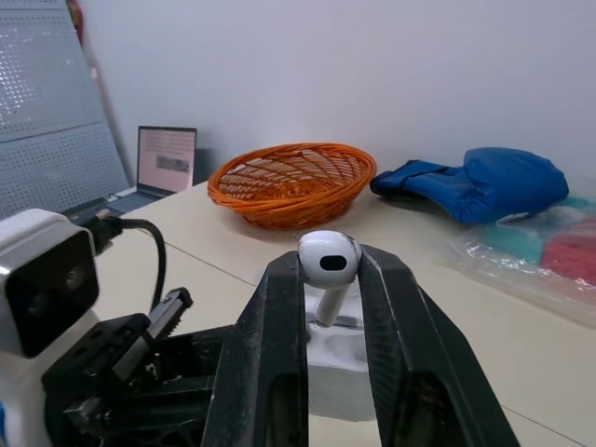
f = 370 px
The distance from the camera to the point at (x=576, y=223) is 44.0 centimeters.
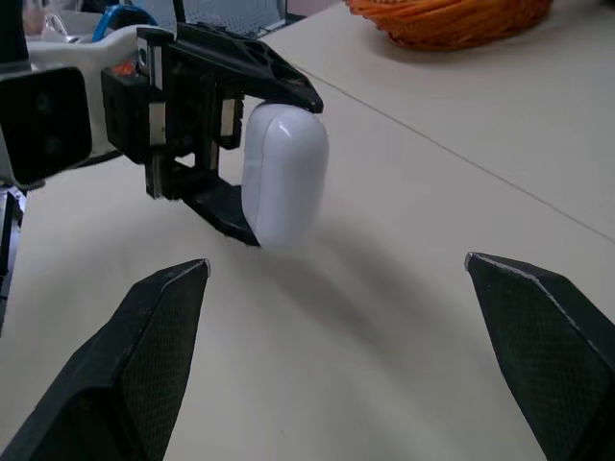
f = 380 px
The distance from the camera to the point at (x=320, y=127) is 12.9 centimeters.
